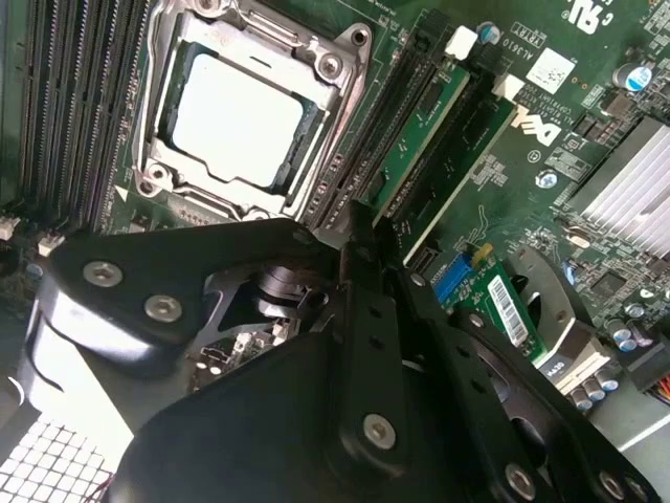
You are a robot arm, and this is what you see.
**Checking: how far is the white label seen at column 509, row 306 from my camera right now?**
14.8cm

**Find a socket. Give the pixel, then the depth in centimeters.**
column 236, row 115, 15.7cm

